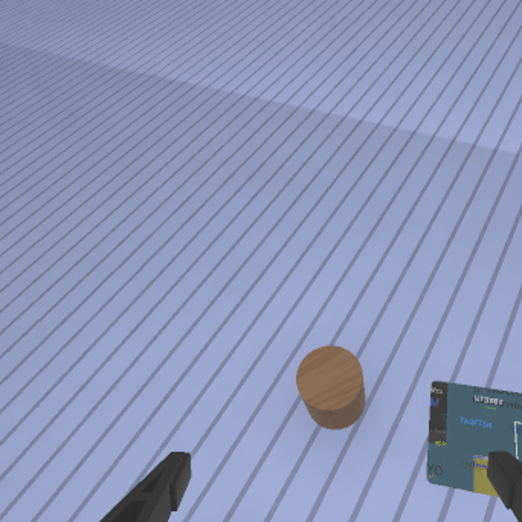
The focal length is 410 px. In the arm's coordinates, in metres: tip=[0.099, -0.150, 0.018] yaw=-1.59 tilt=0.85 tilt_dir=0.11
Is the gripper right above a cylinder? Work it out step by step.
Cylinder: at (331, 386)
Going straight down, the gripper lands at: (356, 503)
Gap right in the image ≈ -0.008 m
Gap up in the image ≈ 0.048 m
Image right, in the arm's axes = (cos(yaw), sin(yaw)) = (cos(-1.59), sin(-1.59)) = (-0.019, -1.000)
Image up, in the arm's axes = (-sin(yaw), cos(yaw)) = (1.000, -0.019)
Move = gap right × image right + gap up × image up = -0.008 × (-0.019, -1.000) + 0.048 × (1.000, -0.019) = (0.048, 0.007) m
New position = tip + move = (0.099, -0.150) + (0.048, 0.007) = (0.147, -0.143) m
Length of the move = √(0.048² + 0.007²) = 0.049 m
Lined up (within 0.02 m)? 0.049 ≥ 0.02, so no
